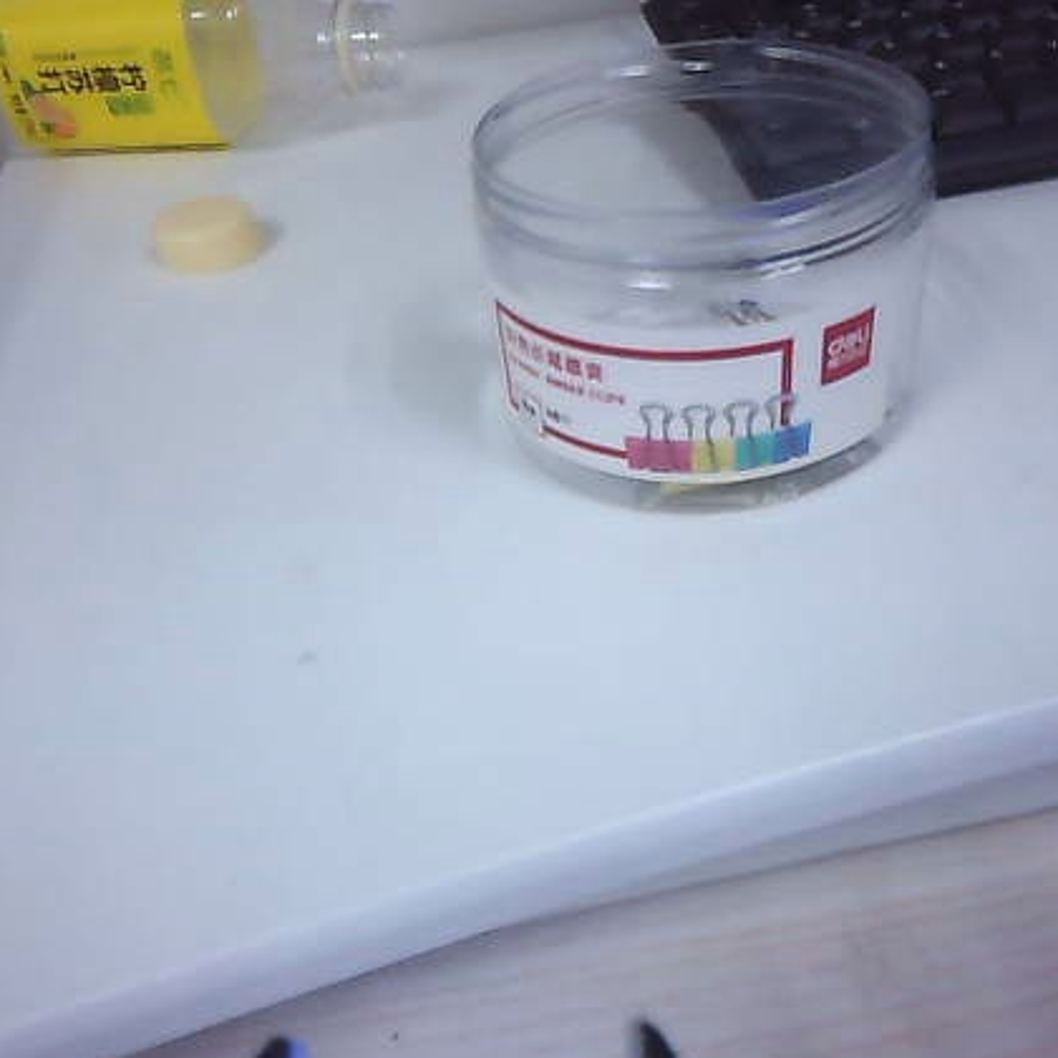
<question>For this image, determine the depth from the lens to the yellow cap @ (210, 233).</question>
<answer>36.8 cm.</answer>
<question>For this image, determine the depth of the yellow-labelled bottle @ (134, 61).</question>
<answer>42.6 cm.</answer>
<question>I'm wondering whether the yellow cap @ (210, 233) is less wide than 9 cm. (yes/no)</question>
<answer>Yes.</answer>
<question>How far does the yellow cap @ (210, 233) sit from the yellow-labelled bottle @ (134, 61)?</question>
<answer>11.1 cm.</answer>
